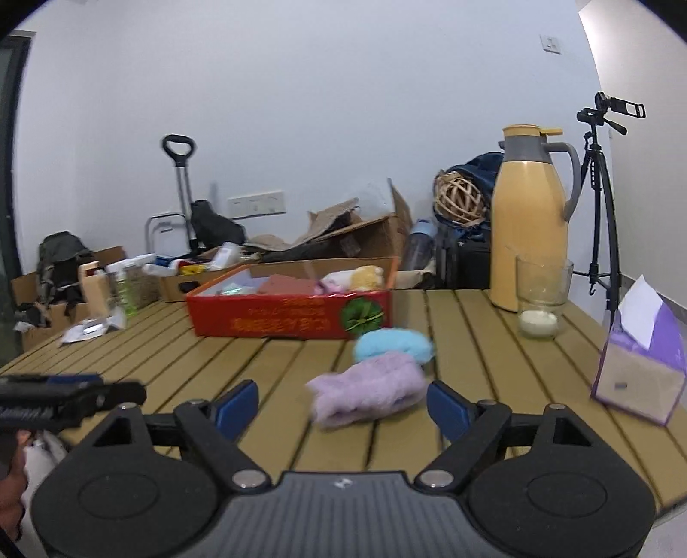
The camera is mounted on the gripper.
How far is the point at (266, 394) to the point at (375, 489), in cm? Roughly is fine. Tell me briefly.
Close to 30 cm.

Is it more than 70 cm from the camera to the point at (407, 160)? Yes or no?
Yes.

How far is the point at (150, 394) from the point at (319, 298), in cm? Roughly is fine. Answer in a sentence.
It's about 25 cm.

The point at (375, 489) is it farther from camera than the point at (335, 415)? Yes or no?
No.

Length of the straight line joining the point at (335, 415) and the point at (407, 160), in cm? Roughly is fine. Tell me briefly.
About 105 cm apart.

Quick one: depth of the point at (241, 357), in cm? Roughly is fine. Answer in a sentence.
It's 42 cm away.

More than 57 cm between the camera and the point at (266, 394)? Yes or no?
No.

